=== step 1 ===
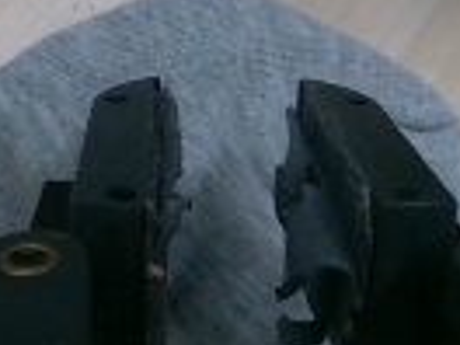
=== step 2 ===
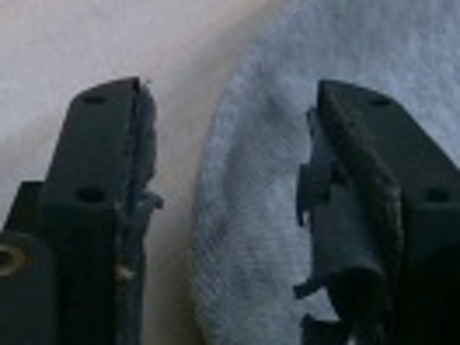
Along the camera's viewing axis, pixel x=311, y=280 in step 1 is eight centimetres out.
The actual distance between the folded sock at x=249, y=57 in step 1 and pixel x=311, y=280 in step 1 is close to four centimetres.
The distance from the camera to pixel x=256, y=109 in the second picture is twelve centimetres.
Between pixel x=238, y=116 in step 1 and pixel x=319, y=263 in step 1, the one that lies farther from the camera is pixel x=238, y=116 in step 1.
